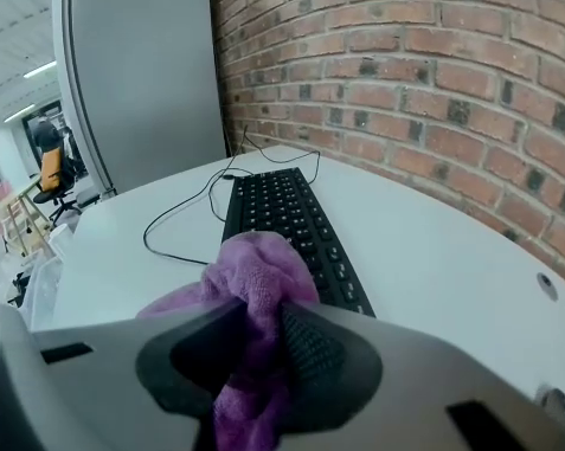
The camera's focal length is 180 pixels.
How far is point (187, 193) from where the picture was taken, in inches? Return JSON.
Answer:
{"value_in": 12.6}
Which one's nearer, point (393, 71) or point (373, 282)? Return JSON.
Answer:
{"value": "point (373, 282)"}
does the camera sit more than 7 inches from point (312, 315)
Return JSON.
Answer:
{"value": false}
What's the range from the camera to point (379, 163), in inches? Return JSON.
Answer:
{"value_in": 14.9}
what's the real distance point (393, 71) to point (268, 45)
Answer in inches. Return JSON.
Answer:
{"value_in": 15.6}
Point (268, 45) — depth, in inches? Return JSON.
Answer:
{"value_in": 15.7}
